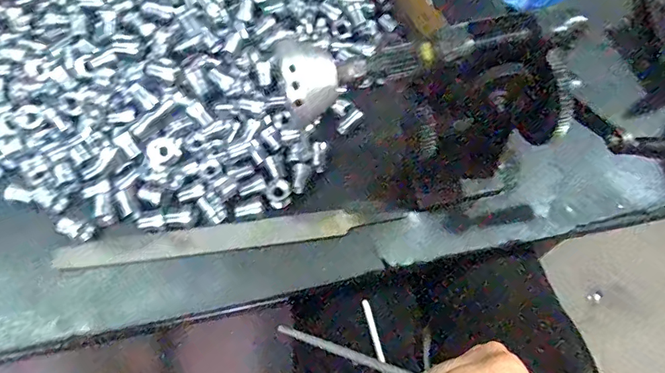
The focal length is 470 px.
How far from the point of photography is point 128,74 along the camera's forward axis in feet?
1.416

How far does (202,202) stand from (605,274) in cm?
95.9

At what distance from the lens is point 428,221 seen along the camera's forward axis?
0.426 metres

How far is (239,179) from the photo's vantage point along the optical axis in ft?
1.383

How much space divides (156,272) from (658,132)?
1.675 feet

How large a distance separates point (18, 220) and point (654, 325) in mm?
1195

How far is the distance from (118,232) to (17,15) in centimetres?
27.9

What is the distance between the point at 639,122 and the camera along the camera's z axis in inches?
19.17

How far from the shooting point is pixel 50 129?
43.1cm

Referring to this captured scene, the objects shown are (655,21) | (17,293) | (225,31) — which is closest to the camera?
(17,293)

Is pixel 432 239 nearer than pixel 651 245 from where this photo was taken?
Yes

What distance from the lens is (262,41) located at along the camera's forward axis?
0.470 metres

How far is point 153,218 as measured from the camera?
0.401 m

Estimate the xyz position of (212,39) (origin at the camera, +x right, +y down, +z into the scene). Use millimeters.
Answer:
(-115, -141, 451)

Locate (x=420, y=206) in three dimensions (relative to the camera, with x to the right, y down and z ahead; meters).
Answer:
(0.080, 0.019, 0.425)

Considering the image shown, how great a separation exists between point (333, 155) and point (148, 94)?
0.178m

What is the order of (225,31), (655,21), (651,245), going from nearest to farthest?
(225,31), (655,21), (651,245)

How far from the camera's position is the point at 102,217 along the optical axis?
408mm

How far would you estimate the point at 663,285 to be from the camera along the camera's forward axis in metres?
1.007

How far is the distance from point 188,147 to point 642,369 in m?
1.133

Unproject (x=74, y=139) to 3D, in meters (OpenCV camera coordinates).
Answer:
(-0.239, -0.043, 0.434)

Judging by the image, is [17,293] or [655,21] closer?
[17,293]

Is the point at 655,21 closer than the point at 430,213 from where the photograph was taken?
No
